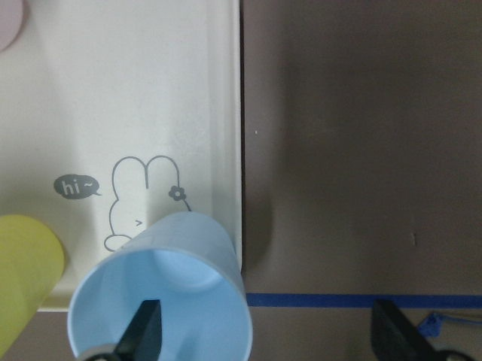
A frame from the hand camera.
If the arm must grab whichever item is horizontally nearer the right edge of the image, which does it take, the light-blue cup near <179, 263> or the yellow cup near <31, 250>?

the light-blue cup

Suppose an object were set at the exact midpoint of the yellow cup near <31, 250> and the light-blue cup near <179, 263>. Would it show up left of the yellow cup near <31, 250> in the image?

no

